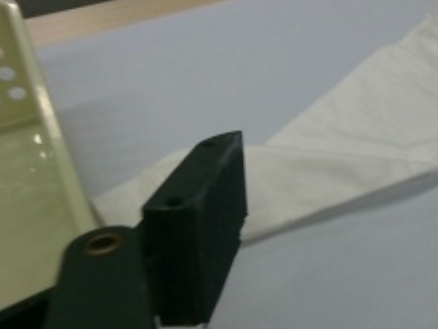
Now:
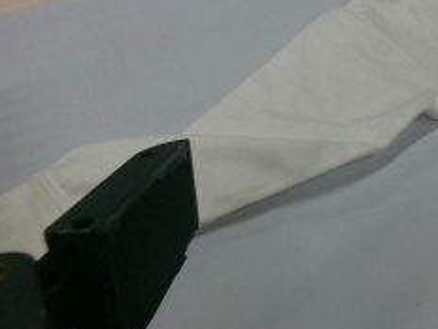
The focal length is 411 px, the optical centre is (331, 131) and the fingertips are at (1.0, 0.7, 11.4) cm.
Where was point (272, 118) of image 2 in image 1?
[341, 136]
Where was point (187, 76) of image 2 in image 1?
[263, 95]
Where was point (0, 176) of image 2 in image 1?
[114, 171]
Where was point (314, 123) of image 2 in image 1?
[378, 143]
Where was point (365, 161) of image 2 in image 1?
[425, 178]
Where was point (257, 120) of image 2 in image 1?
[328, 137]
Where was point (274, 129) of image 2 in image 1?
[344, 146]
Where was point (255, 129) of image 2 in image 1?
[328, 145]
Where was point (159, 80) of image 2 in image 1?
[239, 97]
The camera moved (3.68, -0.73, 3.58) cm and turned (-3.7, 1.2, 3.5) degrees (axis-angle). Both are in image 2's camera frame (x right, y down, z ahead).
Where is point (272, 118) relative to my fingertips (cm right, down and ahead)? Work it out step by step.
Same point in image 1: (341, 136)
Lens distortion: small
Without the rotation = (341, 136) rotated by (3.7, -1.2, -3.5) degrees = (332, 109)
Shift in x = 332 - 272 = 60 px
Pixels from centre = 332 - 331 = 1 px
Depth = (focal length * move right - pixels from centre * move ahead) / shift = (411 * 3.68 - 1 * 3.58) / 60 = (1512.48 - 3.58) / 60 = 1508.9 / 60 = 25.1 cm
Right of the camera = (x - centre x) * depth / focal length = (272 - 331) * 25.1 / 411 = -3.6 cm
Down from the camera = (y - centre y) * depth / focal length = (118 - 131) * 25.1 / 411 = -0.8 cm
From the fingertips = (right, down, depth) - fingertips = (-3.6, -0.8, 25.1) - (1.0, 0.7, 11.4) = (-4.6, -1.5, 13.7) cm
Between the fingers? no
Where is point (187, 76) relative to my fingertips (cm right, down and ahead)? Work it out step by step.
Same point in image 1: (263, 95)
Lens distortion: small
Without the rotation = (263, 95) rotated by (3.7, -1.2, -3.5) degrees = (251, 72)
Shift in x = 251 - 187 = 64 px
Pixels from centre = 251 - 331 = -80 px
Depth = (focal length * move right - pixels from centre * move ahead) / shift = (411 * 3.68 - (-80) * 3.58) / 64 = (1512.48 - (-286.4)) / 64 = 1798.88 / 64 = 28.1 cm
Right of the camera = (x - centre x) * depth / focal length = (187 - 331) * 28.1 / 411 = -9.8 cm
Down from the camera = (y - centre y) * depth / focal length = (76 - 131) * 28.1 / 411 = -3.8 cm
From the fingertips = (right, down, depth) - fingertips = (-9.8, -3.8, 28.1) - (1.0, 0.7, 11.4) = (-10.8, -4.5, 16.7) cm
Between the fingers? no
